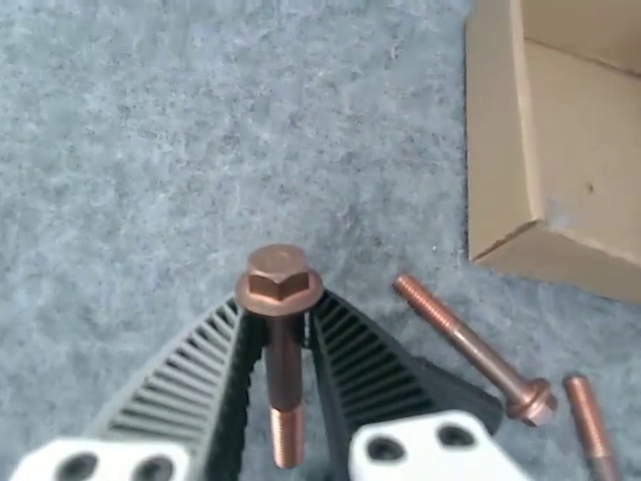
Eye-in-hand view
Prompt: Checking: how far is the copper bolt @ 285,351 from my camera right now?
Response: About 11.7 cm from the camera.

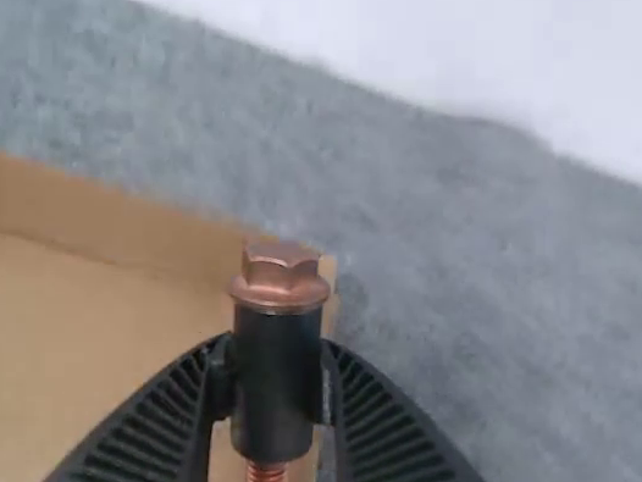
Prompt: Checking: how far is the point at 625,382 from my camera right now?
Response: About 30.9 cm from the camera.

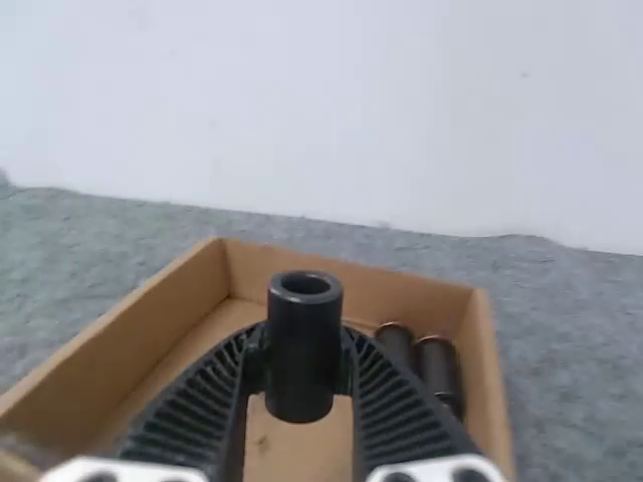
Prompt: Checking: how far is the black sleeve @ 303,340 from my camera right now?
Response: About 11.2 cm from the camera.

